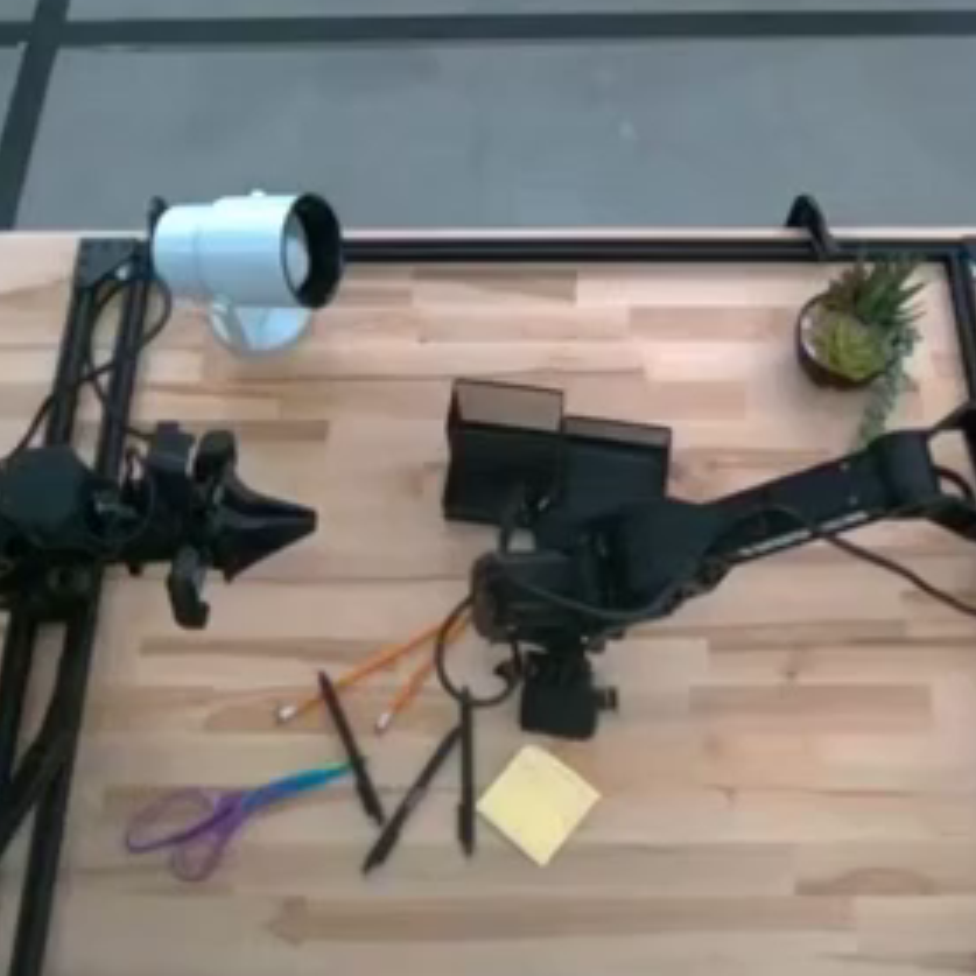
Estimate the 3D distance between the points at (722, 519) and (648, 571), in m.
0.061
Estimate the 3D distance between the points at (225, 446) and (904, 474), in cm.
53.1
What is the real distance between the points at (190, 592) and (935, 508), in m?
0.507
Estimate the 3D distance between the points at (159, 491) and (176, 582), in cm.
7.6
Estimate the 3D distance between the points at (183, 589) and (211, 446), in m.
0.158
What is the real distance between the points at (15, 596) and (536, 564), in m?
0.440
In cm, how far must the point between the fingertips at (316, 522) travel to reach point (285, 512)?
2.6
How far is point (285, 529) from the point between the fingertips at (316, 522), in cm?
2.7
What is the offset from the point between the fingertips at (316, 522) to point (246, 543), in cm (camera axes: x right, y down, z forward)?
-5.2, 1.5, -1.7
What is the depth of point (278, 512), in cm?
88.3
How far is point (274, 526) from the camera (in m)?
0.866
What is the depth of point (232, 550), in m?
0.868
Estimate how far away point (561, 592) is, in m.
0.801
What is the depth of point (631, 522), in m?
0.773
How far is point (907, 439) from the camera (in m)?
0.692
